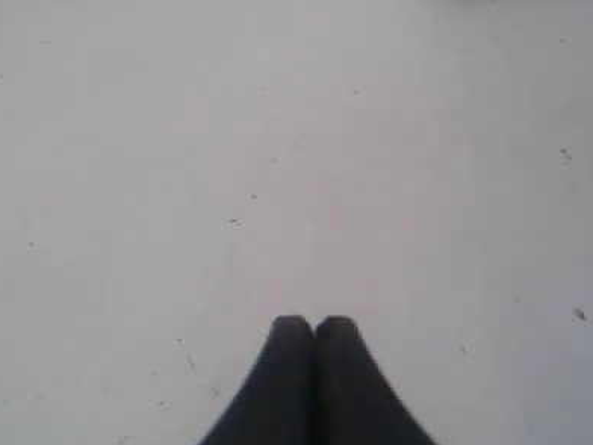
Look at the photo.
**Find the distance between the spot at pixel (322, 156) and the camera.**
Somewhere near 37.0 cm.

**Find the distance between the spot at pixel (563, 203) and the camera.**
Somewhere near 31.0 cm.

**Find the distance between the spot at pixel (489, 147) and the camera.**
Somewhere near 34.3 cm.

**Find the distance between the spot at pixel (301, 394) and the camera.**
Somewhere near 9.2 cm.

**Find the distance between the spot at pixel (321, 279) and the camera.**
Somewhere near 31.6 cm.

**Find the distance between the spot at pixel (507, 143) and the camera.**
Somewhere near 34.2 cm.

